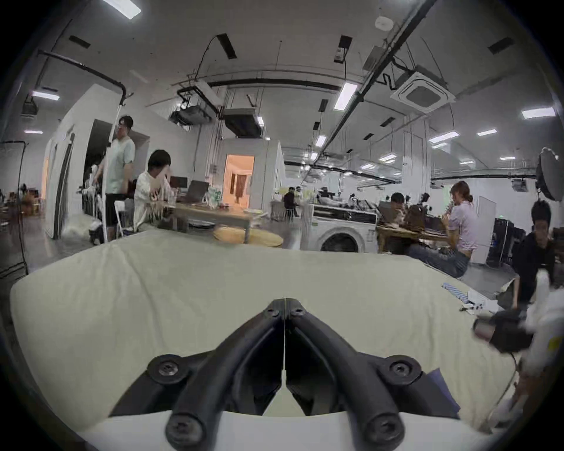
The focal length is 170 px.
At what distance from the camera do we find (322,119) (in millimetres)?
6698

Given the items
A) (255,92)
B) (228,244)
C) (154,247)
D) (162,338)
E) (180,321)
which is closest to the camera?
(162,338)

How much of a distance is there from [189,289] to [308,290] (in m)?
0.383

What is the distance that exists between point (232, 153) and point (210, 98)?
2612 millimetres

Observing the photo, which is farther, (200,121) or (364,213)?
(200,121)

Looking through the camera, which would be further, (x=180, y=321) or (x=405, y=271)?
(x=405, y=271)

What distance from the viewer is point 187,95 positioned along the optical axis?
356.3cm

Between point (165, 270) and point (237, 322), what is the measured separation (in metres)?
0.359

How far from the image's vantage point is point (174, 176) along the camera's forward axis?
4.345 m

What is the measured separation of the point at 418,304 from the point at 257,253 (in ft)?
2.549

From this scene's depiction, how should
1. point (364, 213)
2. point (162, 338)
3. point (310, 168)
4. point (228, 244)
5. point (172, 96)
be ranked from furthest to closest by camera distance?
point (310, 168) > point (172, 96) > point (364, 213) > point (228, 244) > point (162, 338)

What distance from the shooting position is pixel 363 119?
6.198 metres

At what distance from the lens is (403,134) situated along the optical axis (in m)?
5.079

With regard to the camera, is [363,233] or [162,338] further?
[363,233]

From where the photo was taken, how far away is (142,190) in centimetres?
109.0

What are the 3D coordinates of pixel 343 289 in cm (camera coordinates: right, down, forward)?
(22.6, 23.3, 56.0)

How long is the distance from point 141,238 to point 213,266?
0.561m

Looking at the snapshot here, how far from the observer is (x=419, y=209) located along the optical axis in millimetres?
1248

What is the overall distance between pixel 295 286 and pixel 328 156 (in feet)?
27.191

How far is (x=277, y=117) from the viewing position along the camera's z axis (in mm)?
6825

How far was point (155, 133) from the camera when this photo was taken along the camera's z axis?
3.363 meters

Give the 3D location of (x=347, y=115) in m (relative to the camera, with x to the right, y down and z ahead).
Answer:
(1.941, -3.307, 4.071)

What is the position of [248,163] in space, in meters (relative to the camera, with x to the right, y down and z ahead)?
(-1.315, -2.419, 6.142)
